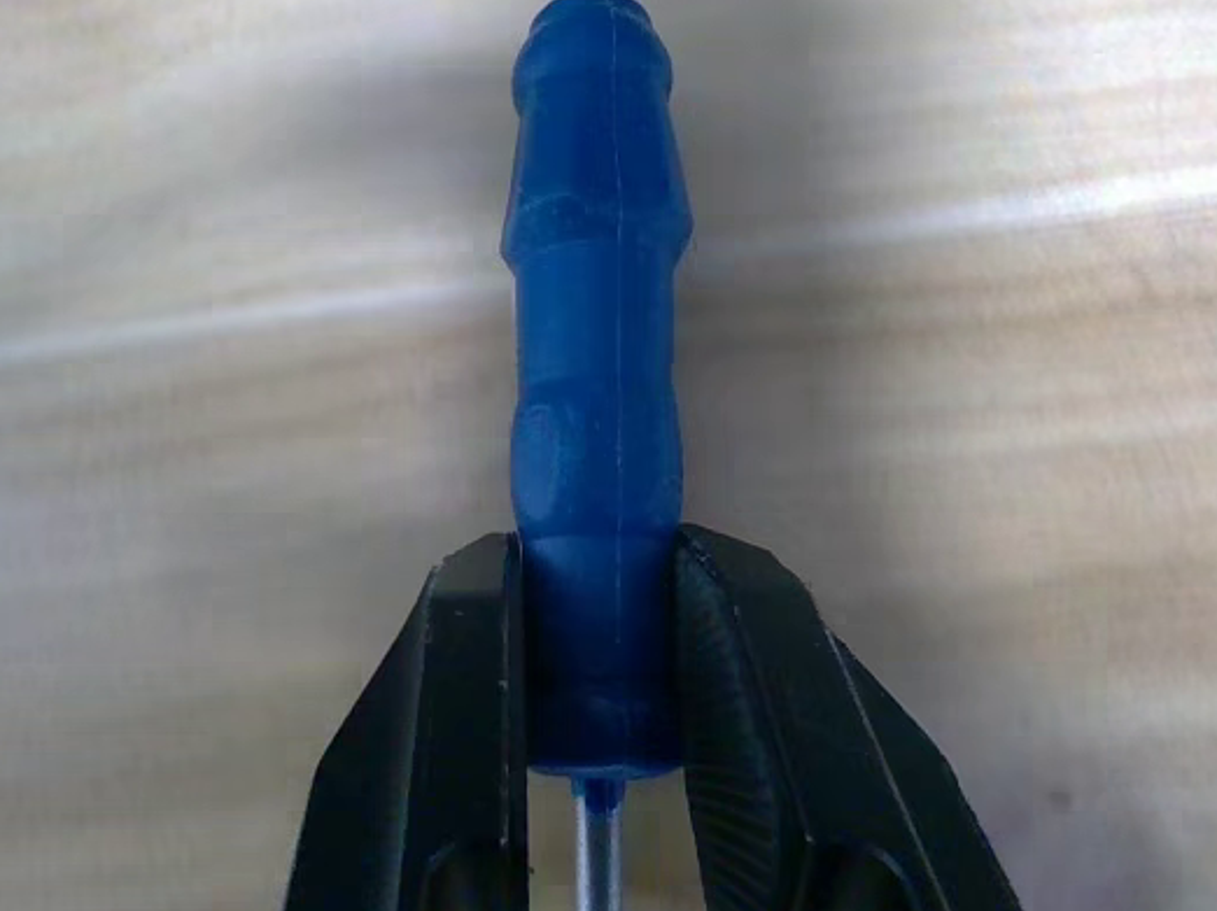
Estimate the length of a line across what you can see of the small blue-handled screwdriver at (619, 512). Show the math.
Physical span ≈ 1.7 cm
Endpoints: (515, 510), (682, 514)
Span in the image = √((682 - 515)² + (514 - 510)²) = 167 px
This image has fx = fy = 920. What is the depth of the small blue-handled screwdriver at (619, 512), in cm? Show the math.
Distance from the camera = focal length · physical span / span in the image = 920 · 1.7 / 167 = 9.4 cm
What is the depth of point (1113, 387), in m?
0.111
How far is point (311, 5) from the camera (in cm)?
13.9
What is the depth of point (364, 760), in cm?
6.6
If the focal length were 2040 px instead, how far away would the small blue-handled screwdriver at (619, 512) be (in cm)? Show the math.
Distance from the camera = focal length · physical span / span in the image = 2040 · 1.7 / 167 = 20.8 cm
